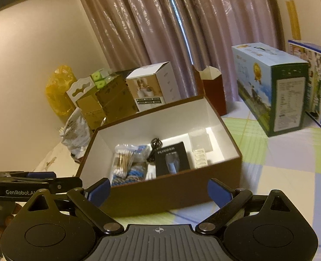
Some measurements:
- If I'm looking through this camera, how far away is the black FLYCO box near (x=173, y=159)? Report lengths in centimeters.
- around 37.7 centimeters
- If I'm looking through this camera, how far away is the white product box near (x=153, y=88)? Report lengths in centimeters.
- around 55.3 centimeters
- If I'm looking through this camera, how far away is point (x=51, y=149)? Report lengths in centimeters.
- around 144.4 centimeters
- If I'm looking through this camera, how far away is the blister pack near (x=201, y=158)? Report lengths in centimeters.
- around 35.0 centimeters
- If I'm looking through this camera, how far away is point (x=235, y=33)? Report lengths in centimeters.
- around 96.8 centimeters
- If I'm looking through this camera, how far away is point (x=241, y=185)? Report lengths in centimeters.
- around 30.8 centimeters
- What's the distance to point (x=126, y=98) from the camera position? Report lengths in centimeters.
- around 142.0 centimeters
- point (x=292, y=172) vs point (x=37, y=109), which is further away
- point (x=37, y=109)
